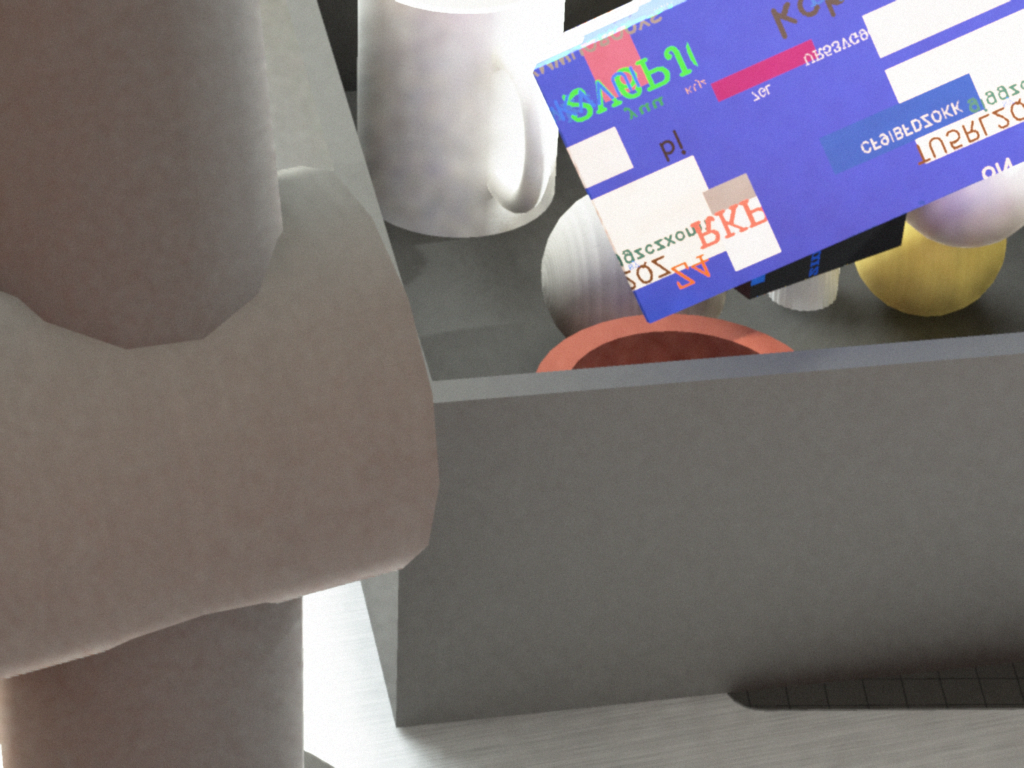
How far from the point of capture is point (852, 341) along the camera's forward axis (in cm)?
103.8

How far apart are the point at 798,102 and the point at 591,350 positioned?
5.24 inches

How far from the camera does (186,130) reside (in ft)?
2.00

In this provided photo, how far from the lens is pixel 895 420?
0.83 meters

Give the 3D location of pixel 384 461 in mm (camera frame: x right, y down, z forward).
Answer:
(-29, 18, 646)

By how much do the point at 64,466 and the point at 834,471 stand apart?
29.5 centimetres

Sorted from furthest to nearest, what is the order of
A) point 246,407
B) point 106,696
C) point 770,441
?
point 770,441 → point 106,696 → point 246,407

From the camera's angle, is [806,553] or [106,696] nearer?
[106,696]

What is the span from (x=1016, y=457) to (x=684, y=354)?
0.15 m

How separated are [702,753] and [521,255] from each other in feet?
0.92

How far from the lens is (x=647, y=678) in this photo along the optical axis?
869 millimetres

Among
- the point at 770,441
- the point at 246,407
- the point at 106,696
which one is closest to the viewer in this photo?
the point at 246,407

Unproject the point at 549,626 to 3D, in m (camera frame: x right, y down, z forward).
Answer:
(0.011, 0.073, 0.849)

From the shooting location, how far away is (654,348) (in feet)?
3.14

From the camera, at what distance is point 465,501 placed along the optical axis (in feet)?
2.68

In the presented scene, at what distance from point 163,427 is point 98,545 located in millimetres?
30

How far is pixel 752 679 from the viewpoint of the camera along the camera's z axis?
2.880ft

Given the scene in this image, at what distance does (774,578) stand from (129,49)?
12.98 inches

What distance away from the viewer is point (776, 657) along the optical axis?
0.87 meters

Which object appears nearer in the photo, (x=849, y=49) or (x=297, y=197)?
(x=297, y=197)

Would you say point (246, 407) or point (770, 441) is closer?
point (246, 407)

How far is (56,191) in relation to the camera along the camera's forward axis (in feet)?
2.00

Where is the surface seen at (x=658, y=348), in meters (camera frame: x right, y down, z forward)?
(0.050, -0.012, 0.956)
